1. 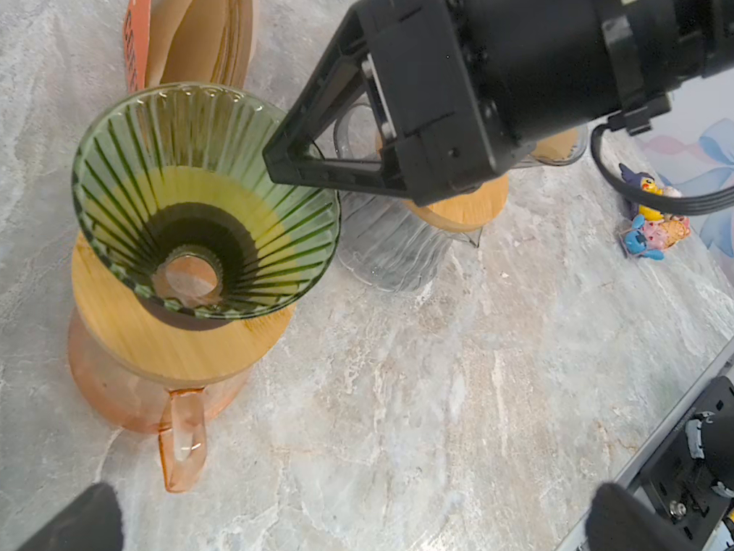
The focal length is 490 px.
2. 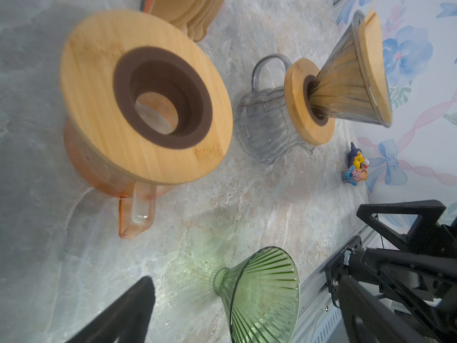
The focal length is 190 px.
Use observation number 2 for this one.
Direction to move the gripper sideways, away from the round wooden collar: right.
